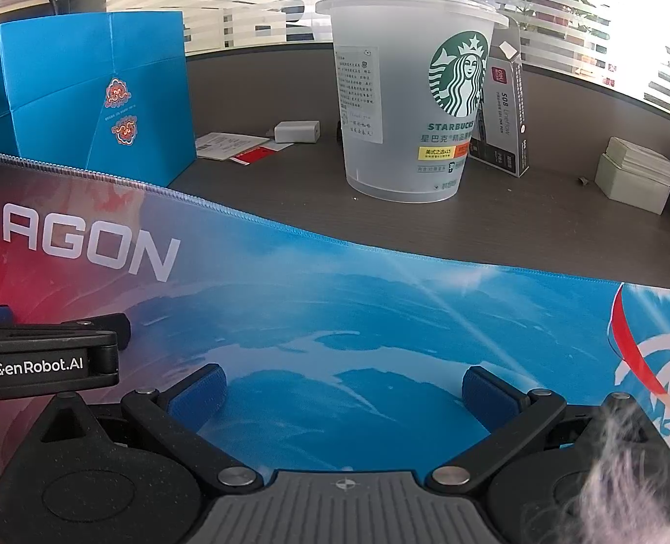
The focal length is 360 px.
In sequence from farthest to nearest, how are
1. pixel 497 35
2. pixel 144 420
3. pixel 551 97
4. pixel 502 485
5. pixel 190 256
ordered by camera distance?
pixel 551 97 > pixel 497 35 > pixel 190 256 > pixel 144 420 > pixel 502 485

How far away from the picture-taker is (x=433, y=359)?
0.16 metres

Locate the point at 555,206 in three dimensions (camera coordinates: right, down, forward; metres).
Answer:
(0.218, -0.066, 0.309)

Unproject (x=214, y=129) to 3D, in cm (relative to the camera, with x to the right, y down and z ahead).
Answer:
(-18.4, -21.8, 50.4)

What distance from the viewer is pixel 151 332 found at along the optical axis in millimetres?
177

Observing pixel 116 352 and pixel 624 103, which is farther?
pixel 624 103

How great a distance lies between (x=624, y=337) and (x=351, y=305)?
0.559 ft

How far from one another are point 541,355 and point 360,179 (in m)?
0.21

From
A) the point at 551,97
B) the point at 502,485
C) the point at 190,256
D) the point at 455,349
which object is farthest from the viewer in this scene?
the point at 551,97

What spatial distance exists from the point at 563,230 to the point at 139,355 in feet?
1.07

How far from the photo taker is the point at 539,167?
15.76 inches

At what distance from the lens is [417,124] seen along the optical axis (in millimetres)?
257

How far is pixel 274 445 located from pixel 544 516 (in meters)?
0.11

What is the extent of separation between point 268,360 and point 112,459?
0.372 ft

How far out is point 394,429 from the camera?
135mm

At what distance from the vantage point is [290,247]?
0.23 meters

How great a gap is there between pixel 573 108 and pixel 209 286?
446 mm

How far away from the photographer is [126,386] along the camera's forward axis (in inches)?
5.80

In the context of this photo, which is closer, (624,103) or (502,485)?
(502,485)

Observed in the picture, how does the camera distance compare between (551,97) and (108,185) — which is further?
(551,97)

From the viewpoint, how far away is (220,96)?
47.0cm

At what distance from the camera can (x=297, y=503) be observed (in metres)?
0.05

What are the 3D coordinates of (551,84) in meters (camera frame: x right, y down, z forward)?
(0.259, -0.228, 0.338)
